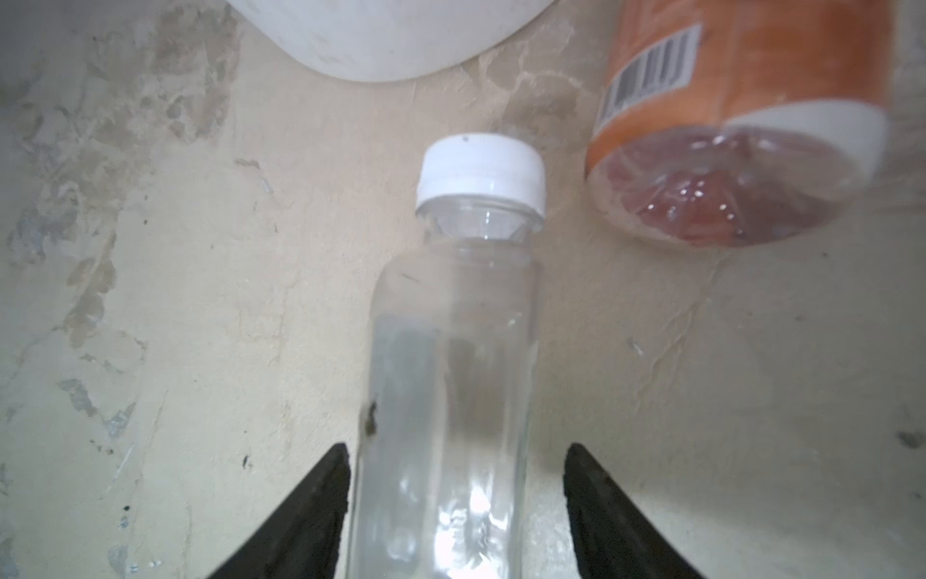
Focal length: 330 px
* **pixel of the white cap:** <481, 170>
